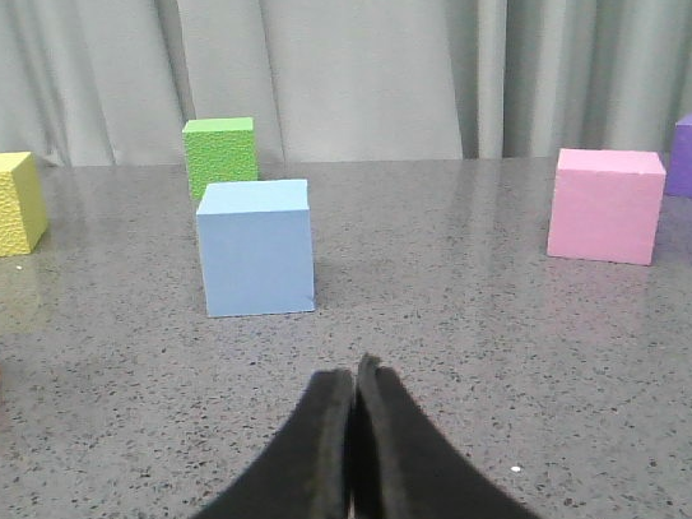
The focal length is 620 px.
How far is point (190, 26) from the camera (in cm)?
61.9
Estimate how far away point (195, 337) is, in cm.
33.0
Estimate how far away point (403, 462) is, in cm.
8.2
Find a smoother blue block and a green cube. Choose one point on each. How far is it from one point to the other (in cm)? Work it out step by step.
Smoother blue block: pixel (258, 248), depth ≈ 33.5 cm
Green cube: pixel (219, 153), depth ≈ 55.0 cm
Gap in the image plane ≈ 11.1 cm
Depth gap = 55.0 − 33.5 = 21.5 cm
Straight-line distance = √(gap in the image plane² + depth gap²) = √(11.1² + 21.5²) = 24.2 cm
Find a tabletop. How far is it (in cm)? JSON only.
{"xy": [481, 357], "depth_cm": 30.2}
